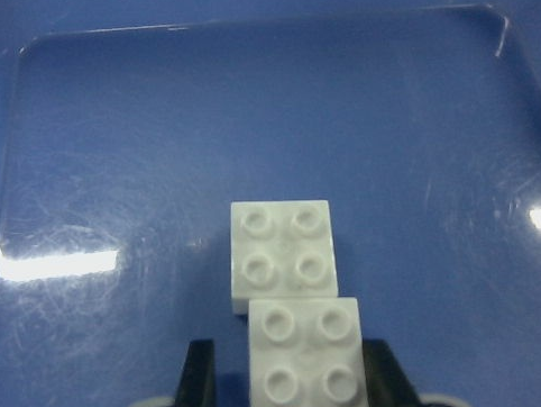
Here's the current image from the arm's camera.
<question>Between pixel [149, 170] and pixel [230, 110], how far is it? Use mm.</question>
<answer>about 41 millimeters</answer>
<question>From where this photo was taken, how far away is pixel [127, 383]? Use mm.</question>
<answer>about 163 millimeters</answer>
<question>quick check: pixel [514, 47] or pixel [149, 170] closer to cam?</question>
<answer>pixel [149, 170]</answer>
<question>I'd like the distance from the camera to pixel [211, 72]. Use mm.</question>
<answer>about 219 millimeters</answer>
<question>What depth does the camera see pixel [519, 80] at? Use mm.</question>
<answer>about 223 millimeters</answer>
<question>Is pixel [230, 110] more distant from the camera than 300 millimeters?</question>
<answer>no</answer>
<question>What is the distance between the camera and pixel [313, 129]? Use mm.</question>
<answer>about 208 millimeters</answer>
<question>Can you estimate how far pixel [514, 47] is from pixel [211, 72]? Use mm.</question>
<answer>about 133 millimeters</answer>
